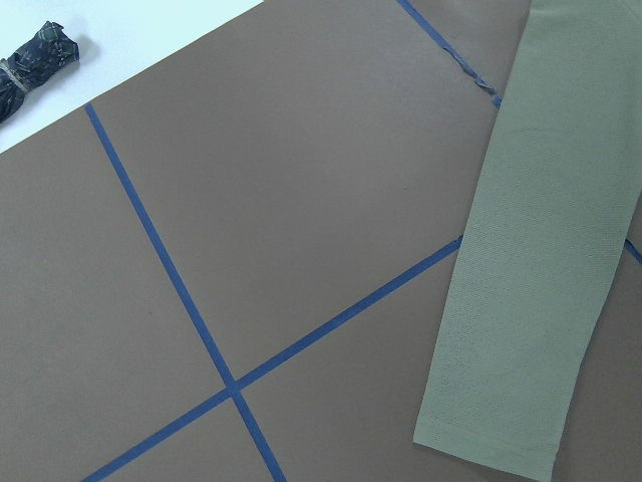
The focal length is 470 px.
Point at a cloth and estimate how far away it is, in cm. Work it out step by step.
Pixel: (558, 193)
Endpoints: (473, 205), (621, 250)
Apparent size = √((621 − 473)² + (250 − 205)²) = 155 px
Physical size ≈ 14.6 cm
Depth = focal length × physical size / apparent size = 470 × 14.6 / 155 = 44.3 cm
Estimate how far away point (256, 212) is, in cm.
50.8
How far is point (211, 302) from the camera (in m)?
0.481
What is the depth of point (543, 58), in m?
0.529
